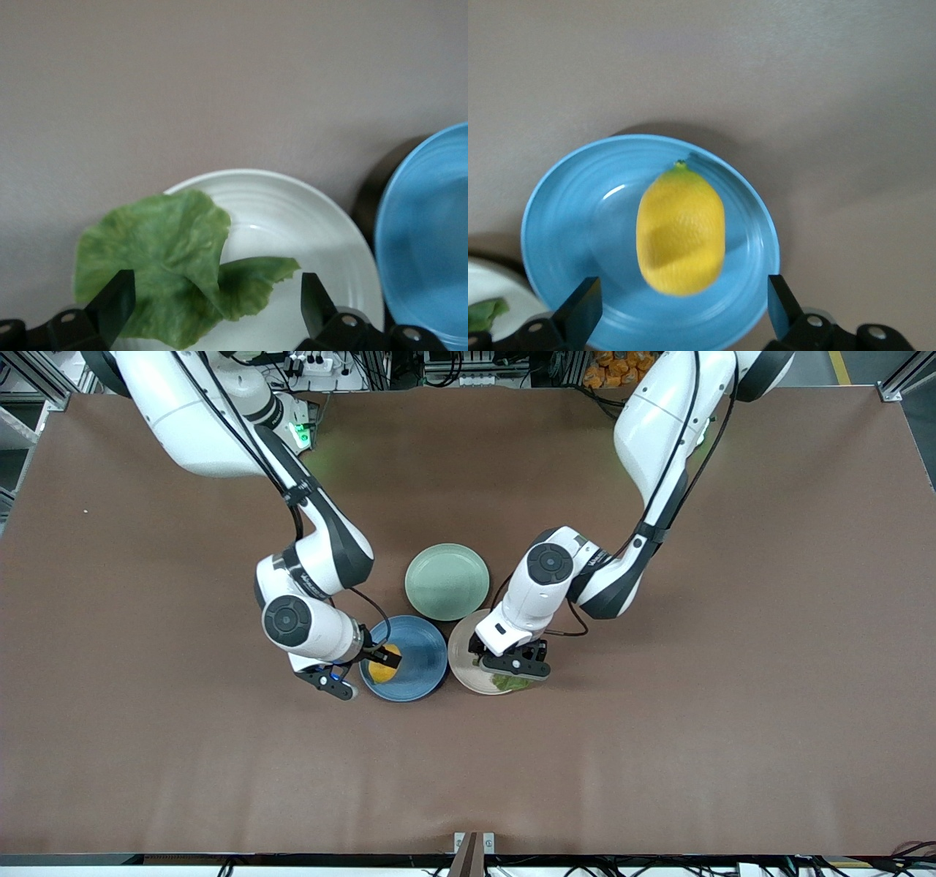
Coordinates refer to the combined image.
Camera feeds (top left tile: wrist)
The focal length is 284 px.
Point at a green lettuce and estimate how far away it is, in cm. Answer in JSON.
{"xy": [168, 264], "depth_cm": 18.9}
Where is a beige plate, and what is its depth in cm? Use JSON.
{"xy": [293, 220], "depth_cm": 21.2}
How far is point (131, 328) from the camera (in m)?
0.19
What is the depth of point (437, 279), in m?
0.23
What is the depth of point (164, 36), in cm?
22.2
